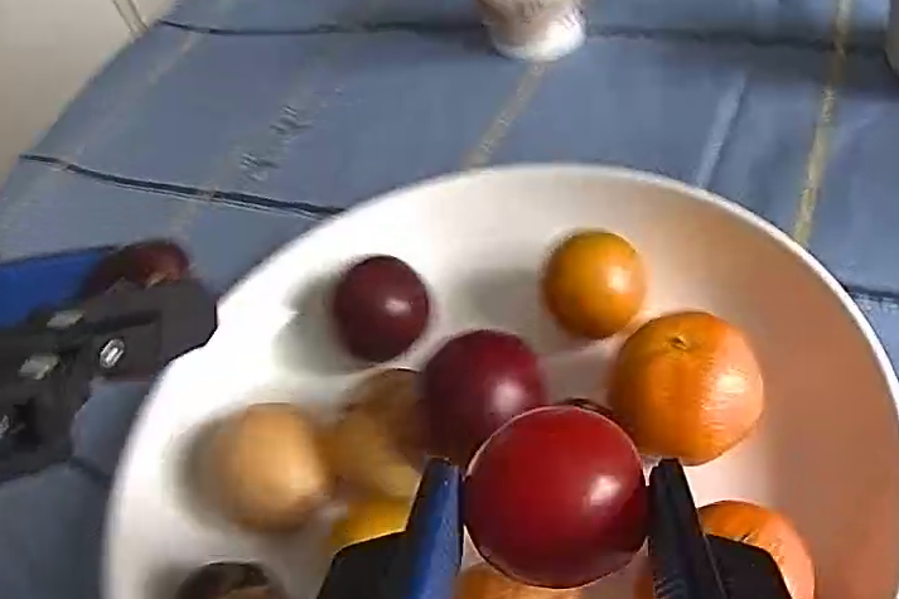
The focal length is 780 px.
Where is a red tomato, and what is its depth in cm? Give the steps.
Position in the image: (559, 497)
Edge pixels: (472, 534), (641, 462)
Apparent size = √((641 - 472)² + (534 - 462)²) = 184 px
Physical size ≈ 2.8 cm
Depth = focal length × physical size / apparent size = 780 × 2.8 / 184 = 11.9 cm
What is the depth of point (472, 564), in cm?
19.2
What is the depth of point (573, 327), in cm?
25.8
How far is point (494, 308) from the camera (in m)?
0.29
